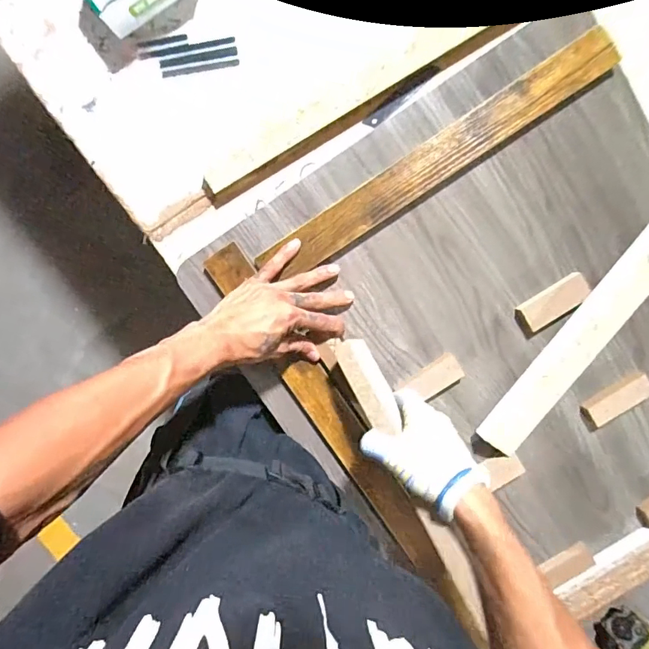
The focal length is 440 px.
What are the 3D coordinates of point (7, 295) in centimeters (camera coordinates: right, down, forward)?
(-96.2, -8.8, 134.9)

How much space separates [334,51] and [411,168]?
0.493 ft

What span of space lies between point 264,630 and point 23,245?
146.2cm

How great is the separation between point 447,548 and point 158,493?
0.264m

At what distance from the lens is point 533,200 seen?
0.512m

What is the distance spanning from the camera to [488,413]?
0.546 m

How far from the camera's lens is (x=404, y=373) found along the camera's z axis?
0.543m

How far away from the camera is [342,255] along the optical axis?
520 mm

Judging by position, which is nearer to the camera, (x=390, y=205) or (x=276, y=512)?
(x=276, y=512)

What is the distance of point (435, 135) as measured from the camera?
48.7 centimetres

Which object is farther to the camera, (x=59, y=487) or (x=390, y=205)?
(x=390, y=205)

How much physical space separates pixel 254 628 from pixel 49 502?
0.570 feet

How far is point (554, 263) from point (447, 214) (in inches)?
5.53

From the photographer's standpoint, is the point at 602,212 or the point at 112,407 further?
the point at 602,212

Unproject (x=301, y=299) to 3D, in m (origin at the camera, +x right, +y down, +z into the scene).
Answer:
(-0.025, -0.027, 0.486)

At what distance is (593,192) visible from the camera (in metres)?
0.516

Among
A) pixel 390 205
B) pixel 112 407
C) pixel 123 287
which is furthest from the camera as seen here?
pixel 123 287

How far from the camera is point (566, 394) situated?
54.5 centimetres

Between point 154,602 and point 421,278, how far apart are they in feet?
1.331

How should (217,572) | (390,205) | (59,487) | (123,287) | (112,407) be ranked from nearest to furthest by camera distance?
1. (217,572)
2. (59,487)
3. (112,407)
4. (390,205)
5. (123,287)

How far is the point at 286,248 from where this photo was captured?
0.493 metres

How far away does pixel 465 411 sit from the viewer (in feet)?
1.823

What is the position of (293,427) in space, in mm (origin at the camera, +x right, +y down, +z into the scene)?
(-38, 126, 547)
